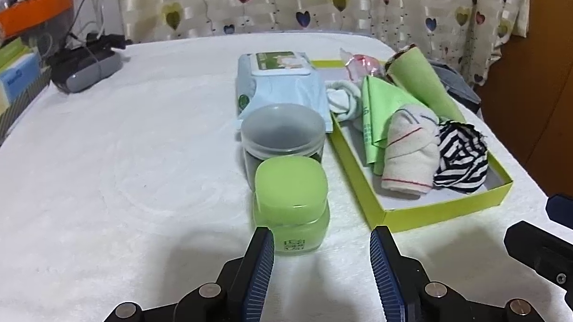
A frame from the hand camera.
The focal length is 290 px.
> Where, left or right, would the black-and-white striped cloth at (463, 154) be in a top-bottom flipped copy of the picture?
right
> For someone behind the camera facing the same way, is the black-and-white striped cloth at (463, 154) on their right-hand side?
yes
